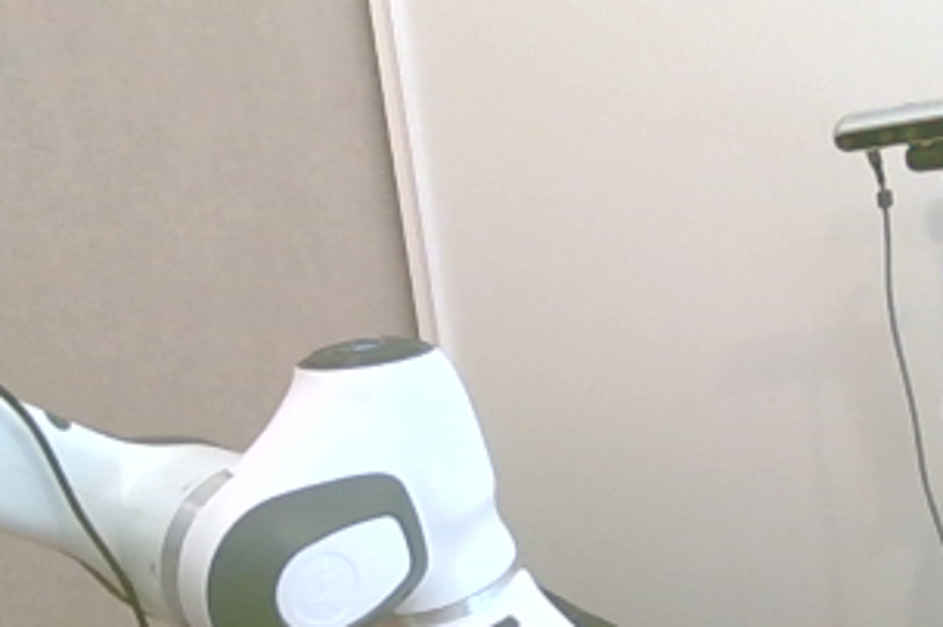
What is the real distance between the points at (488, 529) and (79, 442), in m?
0.20
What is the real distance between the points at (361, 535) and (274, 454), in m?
0.06
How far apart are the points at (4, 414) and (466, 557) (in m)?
0.23
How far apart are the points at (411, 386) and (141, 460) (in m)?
0.15
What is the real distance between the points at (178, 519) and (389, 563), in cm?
9.9
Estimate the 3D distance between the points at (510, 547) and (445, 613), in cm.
5.1
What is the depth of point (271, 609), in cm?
53.8
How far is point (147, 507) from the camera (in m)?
0.59
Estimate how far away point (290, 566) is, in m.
0.54
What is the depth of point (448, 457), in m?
0.60
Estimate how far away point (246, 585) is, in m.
0.53
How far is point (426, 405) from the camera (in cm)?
58.7
